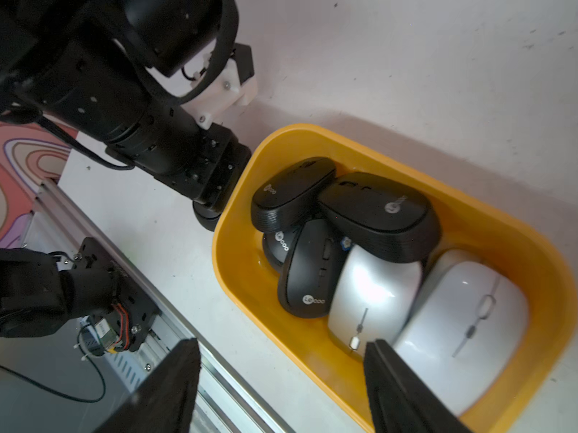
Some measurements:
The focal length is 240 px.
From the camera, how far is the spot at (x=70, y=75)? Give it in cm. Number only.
13
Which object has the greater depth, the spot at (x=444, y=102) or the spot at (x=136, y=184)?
spot at (x=136, y=184)
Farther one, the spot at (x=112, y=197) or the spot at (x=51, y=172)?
spot at (x=51, y=172)
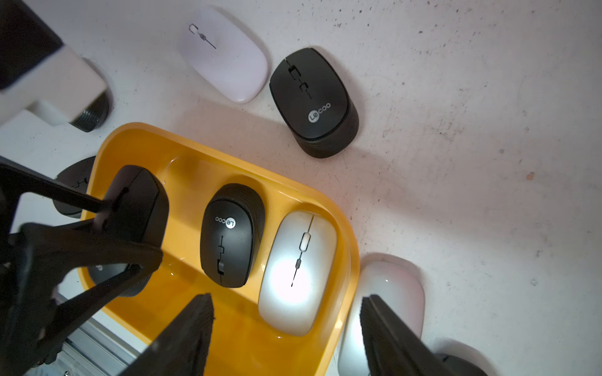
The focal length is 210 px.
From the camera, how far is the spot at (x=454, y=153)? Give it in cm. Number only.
18
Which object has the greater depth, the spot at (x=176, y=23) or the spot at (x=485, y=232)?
spot at (x=176, y=23)
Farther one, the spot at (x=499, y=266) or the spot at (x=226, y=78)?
spot at (x=226, y=78)
